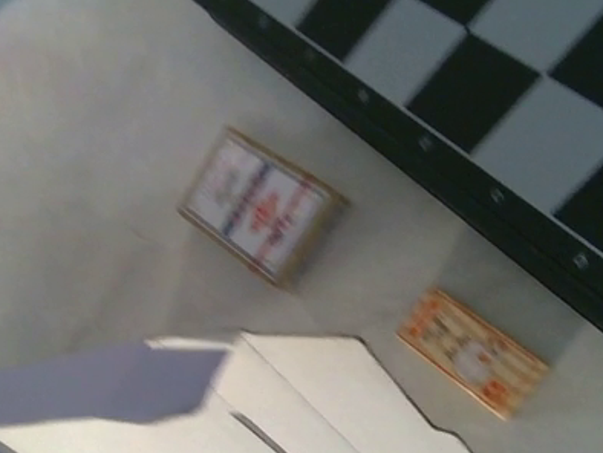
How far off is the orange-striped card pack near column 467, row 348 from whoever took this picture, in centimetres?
The depth is 25.9 centimetres.
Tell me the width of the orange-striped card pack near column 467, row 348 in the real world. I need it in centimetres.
Best guess: 2.7 centimetres.
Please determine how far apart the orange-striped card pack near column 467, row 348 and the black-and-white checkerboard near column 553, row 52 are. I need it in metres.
I get 0.122 metres.
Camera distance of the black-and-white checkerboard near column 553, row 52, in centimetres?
About 23.1 centimetres from the camera.
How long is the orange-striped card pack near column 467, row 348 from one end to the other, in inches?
2.3 inches end to end.
